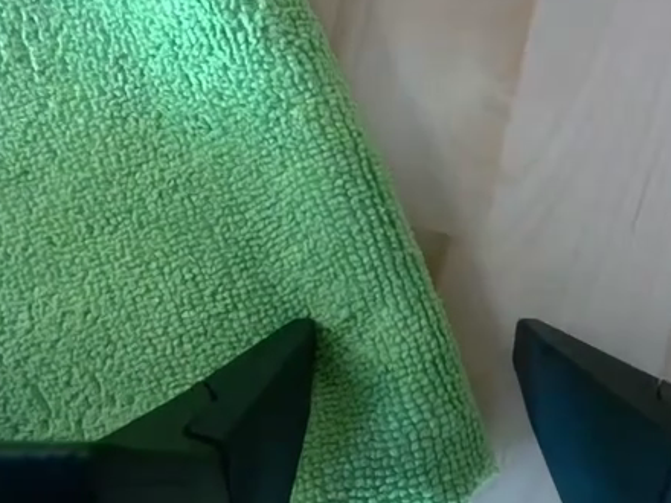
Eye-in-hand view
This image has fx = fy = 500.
Distance of the point at (310, 314) from the lens? -> The depth is 10.0 centimetres.
Let me know the depth of the point at (105, 92). -> It's about 10.7 centimetres away.
distance from the point at (93, 317) to the point at (310, 314)? -> Just about 4.6 centimetres.
How far off is the point at (593, 288) from whoever took this picture? -> Maybe 9.9 centimetres.
Length of the straight line joining the point at (12, 179) and the point at (415, 51)? -> Straight line: 9.0 centimetres.
Compute the norm of the vector from the point at (593, 288) to the point at (105, 92). -> That's roughly 11.0 centimetres.
What's the range from the camera to the point at (93, 317)? -> About 10.8 centimetres from the camera.
the depth at the point at (415, 51)? -> Its depth is about 10.7 centimetres.
